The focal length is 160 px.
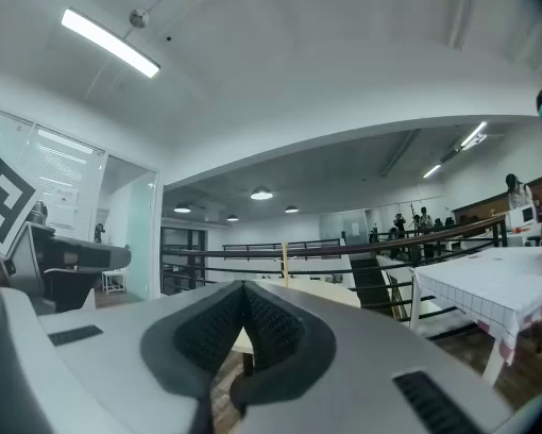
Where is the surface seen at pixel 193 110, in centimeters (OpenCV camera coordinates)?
(-132.7, -190.0, 227.8)

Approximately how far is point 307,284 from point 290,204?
5857 mm

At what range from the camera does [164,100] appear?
187.4 centimetres

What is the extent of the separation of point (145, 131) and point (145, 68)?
145.3 cm

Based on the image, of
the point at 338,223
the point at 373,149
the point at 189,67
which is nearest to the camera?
the point at 189,67

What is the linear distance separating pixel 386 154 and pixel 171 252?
6.29m

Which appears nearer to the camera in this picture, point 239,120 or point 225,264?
point 239,120

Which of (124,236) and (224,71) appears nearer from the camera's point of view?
(224,71)

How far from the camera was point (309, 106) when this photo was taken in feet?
5.32

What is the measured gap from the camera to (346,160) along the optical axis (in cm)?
471.7

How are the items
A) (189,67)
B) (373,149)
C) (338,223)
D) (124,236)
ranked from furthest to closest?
(338,223) > (373,149) > (124,236) > (189,67)

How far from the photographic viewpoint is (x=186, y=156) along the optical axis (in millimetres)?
2273

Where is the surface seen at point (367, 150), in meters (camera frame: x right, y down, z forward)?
(2.882, -1.877, 4.238)

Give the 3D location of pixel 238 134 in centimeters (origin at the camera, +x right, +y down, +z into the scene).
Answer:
(-41.1, -109.4, 193.4)

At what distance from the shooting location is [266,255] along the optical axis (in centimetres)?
171.1

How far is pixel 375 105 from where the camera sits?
1364 mm

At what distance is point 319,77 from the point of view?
1.58 m

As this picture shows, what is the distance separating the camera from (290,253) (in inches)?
63.91

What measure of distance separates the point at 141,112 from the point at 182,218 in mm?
3709

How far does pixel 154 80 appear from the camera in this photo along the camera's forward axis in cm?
148.5

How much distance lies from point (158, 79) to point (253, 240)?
6826 mm

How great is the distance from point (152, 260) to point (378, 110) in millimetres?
3505

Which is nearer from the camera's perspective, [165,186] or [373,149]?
[165,186]
